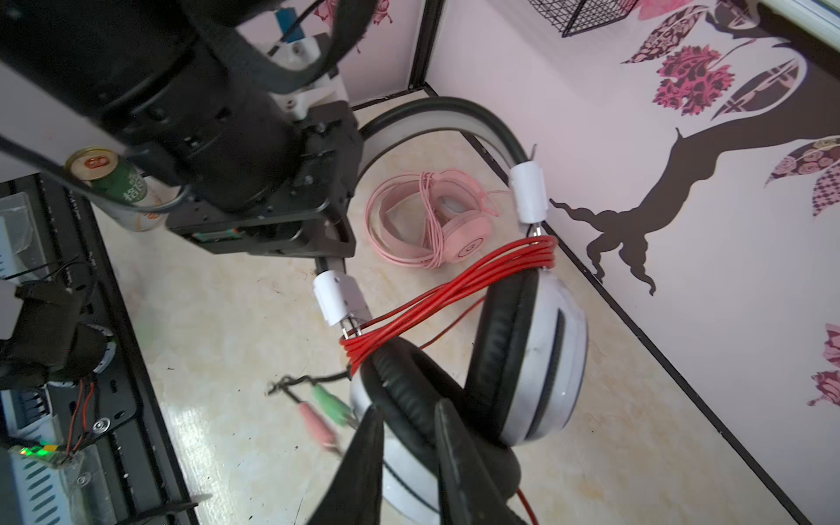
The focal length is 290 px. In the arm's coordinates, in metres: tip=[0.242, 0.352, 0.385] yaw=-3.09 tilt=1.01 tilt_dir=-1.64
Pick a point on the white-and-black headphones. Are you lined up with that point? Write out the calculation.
White-and-black headphones: at (532, 355)
Where the gripper would land if lowered vertically: (351, 430)
Gap right in the picture: about 0.065 m
Gap up in the picture: about 0.025 m
Picture right, in the arm's axes = (cos(yaw), sin(yaw)) = (cos(-3.09), sin(-3.09)) = (-0.999, -0.052)
Picture up, in the arm's axes = (-sin(yaw), cos(yaw)) = (0.052, -0.999)
Move = gap right * picture right + gap up * picture up = 0.065 * (-0.999, -0.052) + 0.025 * (0.052, -0.999) = (-0.064, -0.028) m
New position = tip + move = (0.242, 0.352) + (-0.064, -0.028) = (0.178, 0.324) m
Distance to move = sqrt((-0.064)^2 + (-0.028)^2) = 0.070 m
Lined up (within 0.02 m)? 0.070 >= 0.02, so no
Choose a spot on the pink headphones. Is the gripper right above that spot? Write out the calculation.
Pink headphones: at (458, 232)
Where the gripper would land if lowered vertically: (351, 430)
Gap right in the picture: about 0.144 m
Gap up in the picture: about 0.260 m
Picture right, in the arm's axes = (cos(yaw), sin(yaw)) = (cos(-3.09), sin(-3.09)) = (-0.999, -0.052)
Picture up, in the arm's axes = (-sin(yaw), cos(yaw)) = (0.052, -0.999)
Move = gap right * picture right + gap up * picture up = 0.144 * (-0.999, -0.052) + 0.260 * (0.052, -0.999) = (-0.130, -0.267) m
New position = tip + move = (0.242, 0.352) + (-0.130, -0.267) = (0.112, 0.085) m
Distance to move = sqrt((-0.130)^2 + (-0.267)^2) = 0.297 m
Lined up (within 0.02 m)? 0.297 >= 0.02, so no
